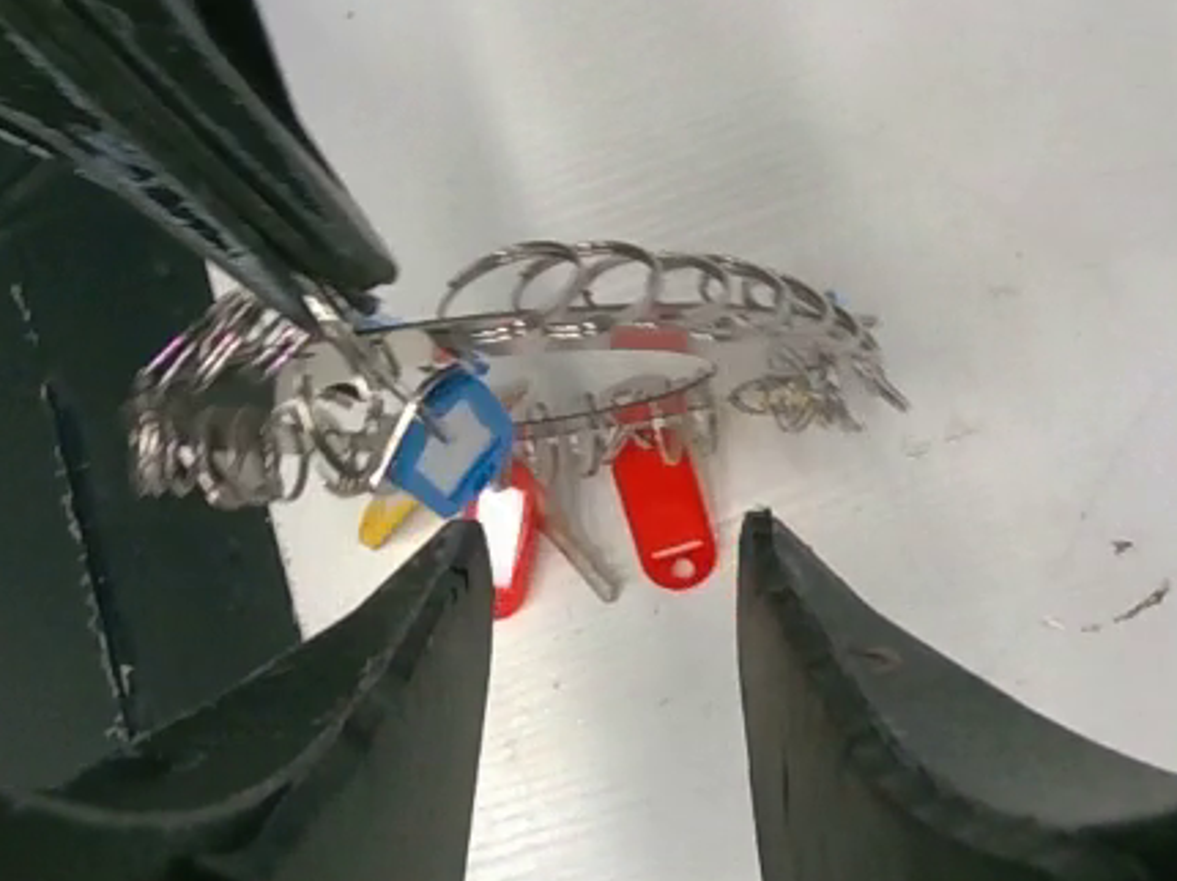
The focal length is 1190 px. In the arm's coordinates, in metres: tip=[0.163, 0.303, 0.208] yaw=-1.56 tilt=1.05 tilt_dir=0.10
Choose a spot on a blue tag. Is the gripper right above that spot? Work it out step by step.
Blue tag: at (439, 471)
Going straight down, the gripper lands at: (725, 574)
Gap right in the picture ≈ -0.033 m
Gap up in the picture ≈ 0.012 m
Picture right, in the arm's axes = (cos(yaw), sin(yaw)) = (cos(-1.56), sin(-1.56)) = (0.011, -1.000)
Picture up, in the arm's axes = (-sin(yaw), cos(yaw)) = (1.000, 0.011)
Move = gap right · picture right + gap up · picture up = -0.033 · (0.011, -1.000) + 0.012 · (1.000, 0.011) = (0.012, 0.033) m
Goal = tip + move = (0.163, 0.303) + (0.012, 0.033) = (0.175, 0.336) m
Distance to move = √(0.012² + 0.033²) = 0.035 m
Lined up (within 0.02 m)? 0.035 ≥ 0.02, so no
